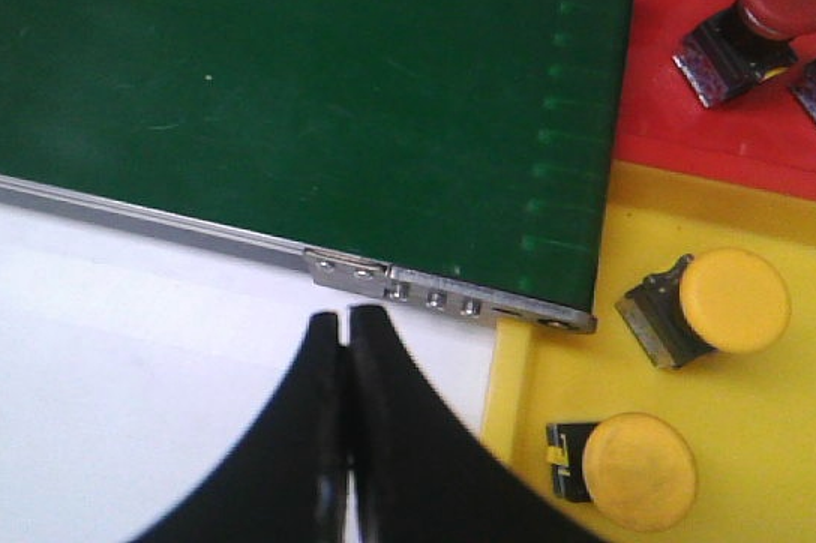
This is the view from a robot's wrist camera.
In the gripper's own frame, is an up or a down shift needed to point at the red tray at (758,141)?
For pointing at the red tray at (758,141), the required vertical shift in gripper coordinates is down.
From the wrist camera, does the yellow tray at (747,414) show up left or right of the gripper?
Right, no doubt.
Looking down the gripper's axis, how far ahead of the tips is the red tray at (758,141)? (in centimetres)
24.7 cm more.
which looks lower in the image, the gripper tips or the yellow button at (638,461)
The yellow button at (638,461) is lower in the image.
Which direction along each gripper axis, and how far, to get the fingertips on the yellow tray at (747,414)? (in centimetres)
Shift 17.3 cm to the right, 14.5 cm down and 17.1 cm forward.
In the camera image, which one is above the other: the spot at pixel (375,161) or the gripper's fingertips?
The spot at pixel (375,161) appears above the gripper's fingertips in the camera image.
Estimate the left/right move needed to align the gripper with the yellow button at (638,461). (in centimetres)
Approximately 9.7 cm to the right.
